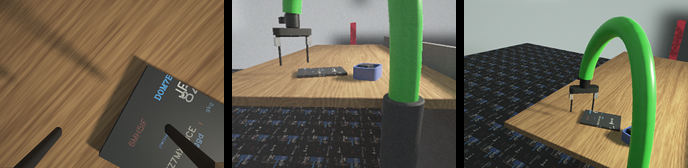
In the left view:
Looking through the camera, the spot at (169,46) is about 0.191 meters away.
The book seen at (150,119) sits 0.183 meters from the camera.
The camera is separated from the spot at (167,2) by 0.189 meters.
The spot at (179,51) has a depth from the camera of 0.191 meters.
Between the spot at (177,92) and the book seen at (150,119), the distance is 0.048 meters.
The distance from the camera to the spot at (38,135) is 0.198 meters.
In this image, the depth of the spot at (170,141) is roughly 0.183 meters.
